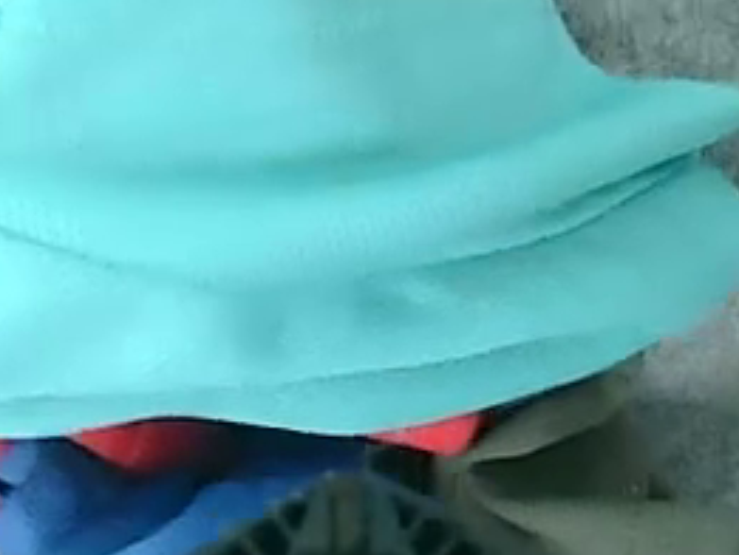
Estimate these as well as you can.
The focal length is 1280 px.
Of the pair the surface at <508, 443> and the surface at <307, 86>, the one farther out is the surface at <508, 443>.
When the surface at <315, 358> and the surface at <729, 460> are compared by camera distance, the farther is the surface at <729, 460>.
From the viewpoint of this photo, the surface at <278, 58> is 7.1 in away.
